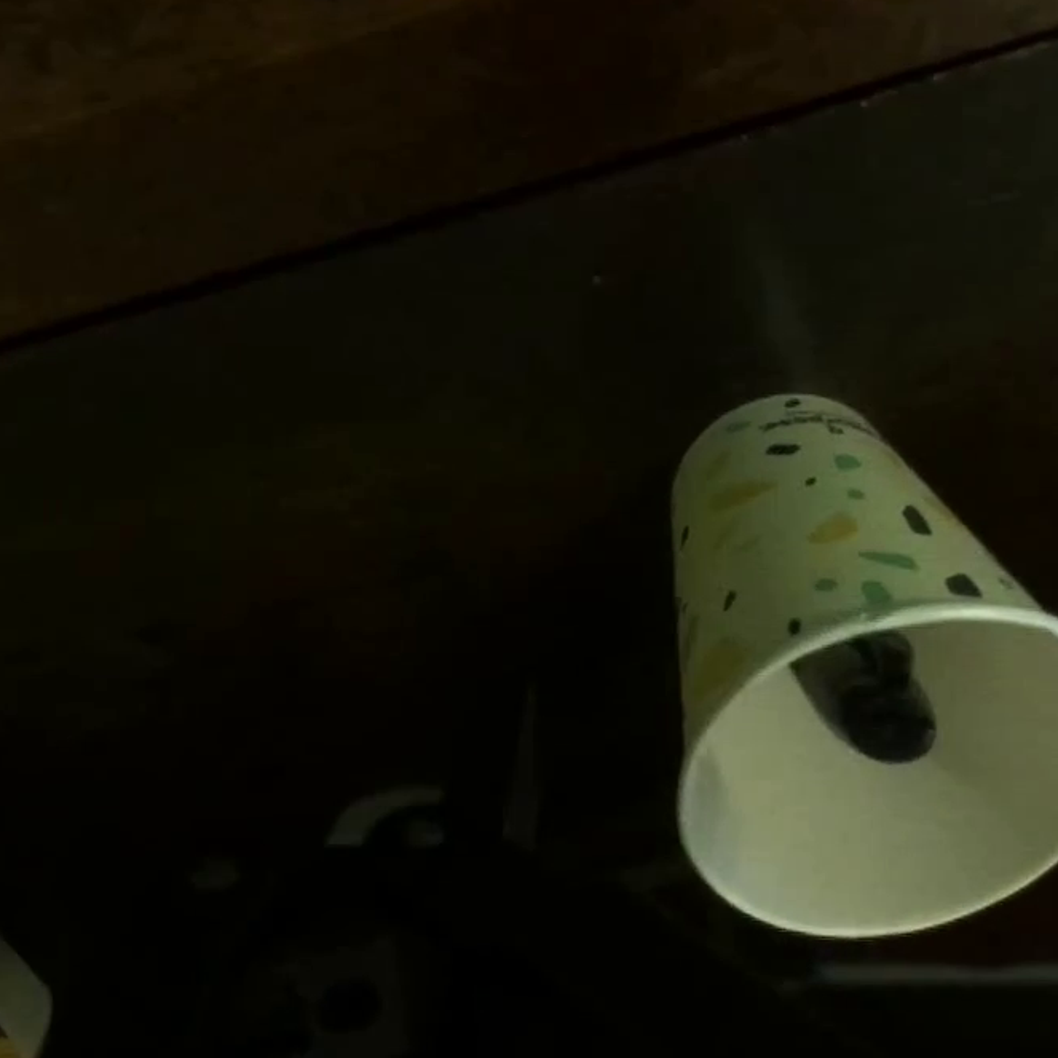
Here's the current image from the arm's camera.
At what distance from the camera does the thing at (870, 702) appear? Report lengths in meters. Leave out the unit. 0.193
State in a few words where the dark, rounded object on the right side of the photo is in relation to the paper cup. Inside the cup
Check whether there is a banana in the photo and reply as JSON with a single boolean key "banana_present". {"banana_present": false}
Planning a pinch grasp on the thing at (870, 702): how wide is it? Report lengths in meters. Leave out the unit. 0.016
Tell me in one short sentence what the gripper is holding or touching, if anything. It is too dark to see clearly whether the gripper is holding or touching anything.
